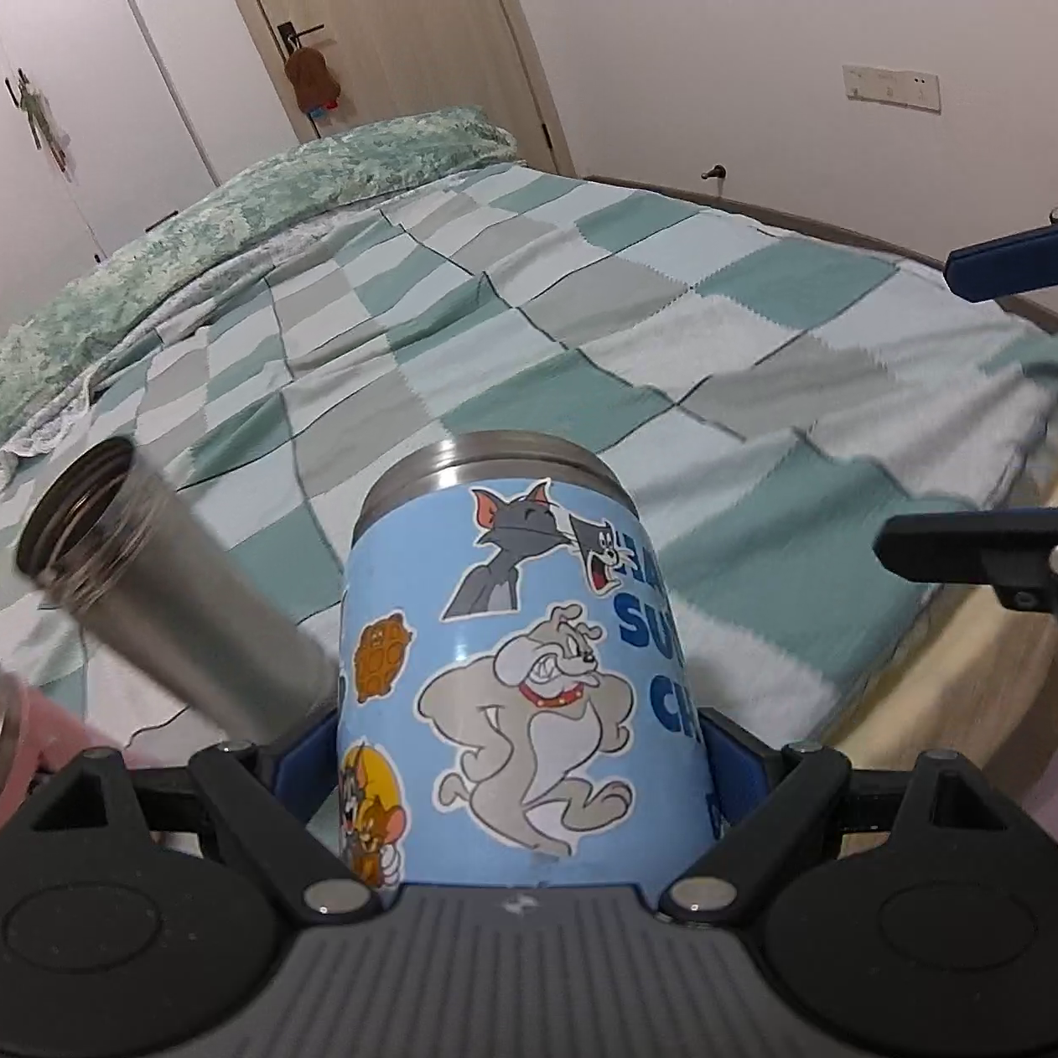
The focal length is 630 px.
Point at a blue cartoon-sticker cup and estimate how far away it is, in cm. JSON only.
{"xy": [523, 739], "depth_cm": 9.9}
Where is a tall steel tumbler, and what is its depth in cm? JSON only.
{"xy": [108, 542], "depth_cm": 16.9}
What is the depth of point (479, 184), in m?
0.784
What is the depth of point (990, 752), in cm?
18.9
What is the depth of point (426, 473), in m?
0.139
